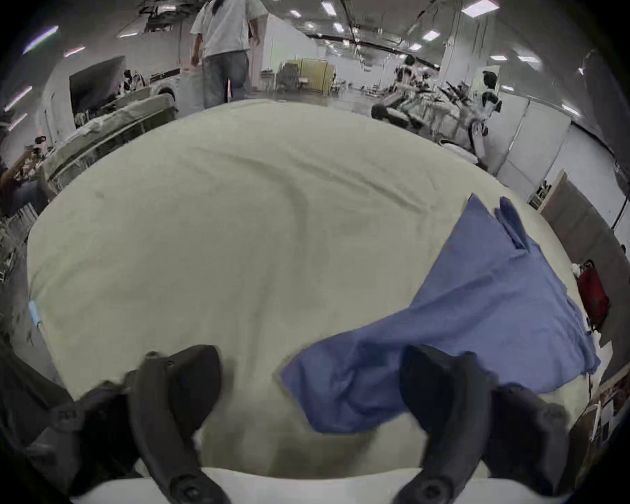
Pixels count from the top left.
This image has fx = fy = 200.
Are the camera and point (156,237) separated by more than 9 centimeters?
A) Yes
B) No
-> A) Yes
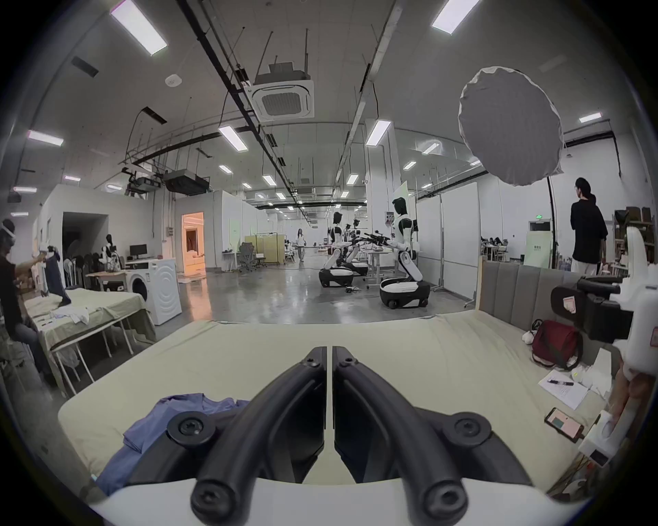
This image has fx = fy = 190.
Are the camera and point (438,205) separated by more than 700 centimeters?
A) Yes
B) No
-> B) No
